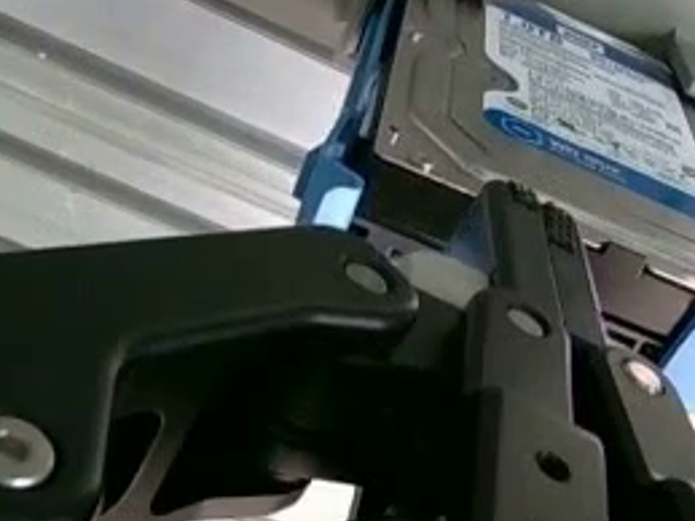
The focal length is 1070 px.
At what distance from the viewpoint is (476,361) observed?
10.8 centimetres

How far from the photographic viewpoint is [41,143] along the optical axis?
371 millimetres

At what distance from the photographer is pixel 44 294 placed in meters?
0.092

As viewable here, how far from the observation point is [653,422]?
0.372 ft

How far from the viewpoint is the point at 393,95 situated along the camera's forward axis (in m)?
0.211

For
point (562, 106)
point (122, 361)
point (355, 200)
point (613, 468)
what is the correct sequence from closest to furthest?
1. point (122, 361)
2. point (613, 468)
3. point (355, 200)
4. point (562, 106)

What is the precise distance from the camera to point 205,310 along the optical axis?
9.8 centimetres

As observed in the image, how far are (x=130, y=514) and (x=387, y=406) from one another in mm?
28

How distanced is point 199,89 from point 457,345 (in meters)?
0.254

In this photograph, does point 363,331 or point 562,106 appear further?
point 562,106

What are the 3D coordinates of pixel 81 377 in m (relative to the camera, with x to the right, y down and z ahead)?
(-0.020, 0.009, 0.084)

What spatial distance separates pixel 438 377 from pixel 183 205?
275 mm

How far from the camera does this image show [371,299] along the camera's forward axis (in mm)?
110

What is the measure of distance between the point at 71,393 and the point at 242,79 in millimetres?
278

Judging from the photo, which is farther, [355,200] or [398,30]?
[398,30]

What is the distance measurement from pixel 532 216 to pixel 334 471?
5.9 cm

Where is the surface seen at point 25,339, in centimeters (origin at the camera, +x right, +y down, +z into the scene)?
(-2.5, 0.6, 8.6)

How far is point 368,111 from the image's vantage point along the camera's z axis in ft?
0.691

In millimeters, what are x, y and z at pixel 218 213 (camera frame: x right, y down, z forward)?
(-44, -16, 376)

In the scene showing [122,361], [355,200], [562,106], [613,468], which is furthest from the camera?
[562,106]

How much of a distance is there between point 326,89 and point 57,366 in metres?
0.274

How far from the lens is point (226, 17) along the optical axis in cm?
34.2
